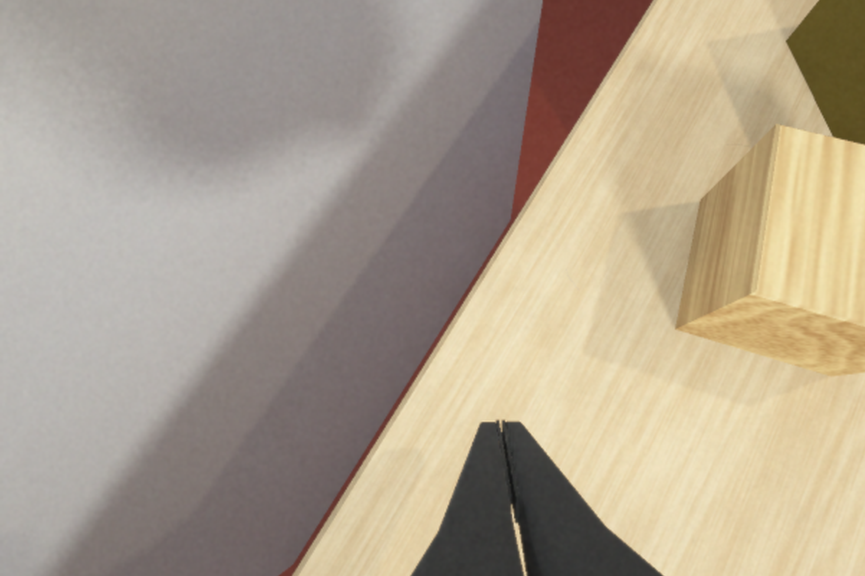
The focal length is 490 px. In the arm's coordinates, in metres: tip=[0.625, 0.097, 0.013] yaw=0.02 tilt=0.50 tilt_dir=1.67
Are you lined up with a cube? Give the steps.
Cube: pixel (811, 255)
Where the gripper would land: (495, 427)
Gap right in the image ≈ 0.080 m
Gap up in the image ≈ 0.041 m
Image right, in the arm's axes = (cos(yaw), sin(yaw)) = (cos(0.02), sin(0.02)) = (1.000, 0.020)
Image up, in the arm's axes = (-sin(yaw), cos(yaw)) = (-0.020, 1.000)
Move = gap right × image right + gap up × image up = 0.080 × (1.000, 0.020) + 0.041 × (-0.020, 1.000) = (0.079, 0.043) m
Goal = tip + move = (0.625, 0.097) + (0.079, 0.043) = (0.704, 0.140) m
Distance to move = √(0.079² + 0.043²) = 0.090 m
Lined up (within 0.02 m)? 0.090 ≥ 0.02, so no
